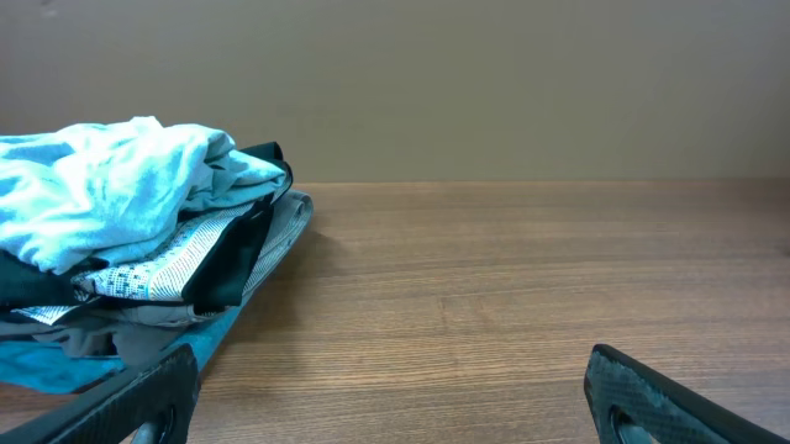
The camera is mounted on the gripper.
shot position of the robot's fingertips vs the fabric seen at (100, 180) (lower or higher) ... lower
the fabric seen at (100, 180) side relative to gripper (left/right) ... left
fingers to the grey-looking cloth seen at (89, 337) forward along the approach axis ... 123 mm
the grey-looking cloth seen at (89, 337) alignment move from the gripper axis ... 194 mm to the left and 104 mm down
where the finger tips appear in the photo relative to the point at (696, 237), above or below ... below
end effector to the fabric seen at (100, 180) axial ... 165 mm
